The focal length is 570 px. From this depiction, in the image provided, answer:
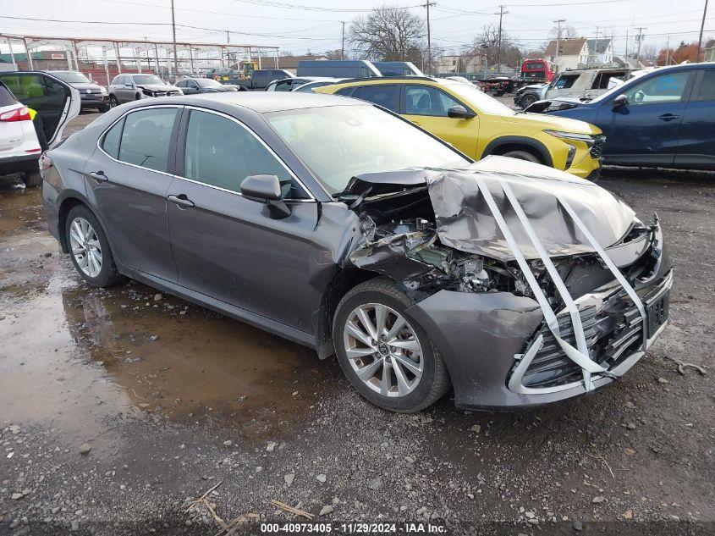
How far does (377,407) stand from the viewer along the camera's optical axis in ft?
10.4

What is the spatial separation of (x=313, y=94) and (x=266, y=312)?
1.93 meters

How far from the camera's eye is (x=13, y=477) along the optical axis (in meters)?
2.72

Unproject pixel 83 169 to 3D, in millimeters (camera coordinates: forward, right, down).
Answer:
(4602, -2230, -798)

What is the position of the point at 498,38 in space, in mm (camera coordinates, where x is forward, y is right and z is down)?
(77812, 19436, -31540)

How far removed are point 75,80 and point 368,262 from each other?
27574mm

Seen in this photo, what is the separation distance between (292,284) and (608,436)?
1870 millimetres

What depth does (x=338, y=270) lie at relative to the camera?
3090 mm

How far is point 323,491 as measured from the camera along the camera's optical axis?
259cm

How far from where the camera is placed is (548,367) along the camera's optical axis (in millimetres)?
2646

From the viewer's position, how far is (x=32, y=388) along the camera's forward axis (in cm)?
351

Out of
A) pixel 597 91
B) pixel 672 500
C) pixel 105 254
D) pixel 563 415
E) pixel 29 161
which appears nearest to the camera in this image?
pixel 672 500

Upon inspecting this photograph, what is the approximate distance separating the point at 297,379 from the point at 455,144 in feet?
17.7

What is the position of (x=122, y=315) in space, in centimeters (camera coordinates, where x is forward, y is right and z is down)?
(449, -187, 38)

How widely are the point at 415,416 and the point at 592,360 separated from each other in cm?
96

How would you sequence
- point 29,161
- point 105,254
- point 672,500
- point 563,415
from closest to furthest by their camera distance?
point 672,500
point 563,415
point 105,254
point 29,161

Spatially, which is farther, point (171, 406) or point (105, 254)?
point (105, 254)

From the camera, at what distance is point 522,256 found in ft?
9.00

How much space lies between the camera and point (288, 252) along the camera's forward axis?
327 cm

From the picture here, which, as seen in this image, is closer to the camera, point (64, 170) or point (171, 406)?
point (171, 406)

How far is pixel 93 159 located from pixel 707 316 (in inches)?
192

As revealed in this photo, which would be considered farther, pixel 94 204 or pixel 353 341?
pixel 94 204

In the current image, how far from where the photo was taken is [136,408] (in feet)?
10.7
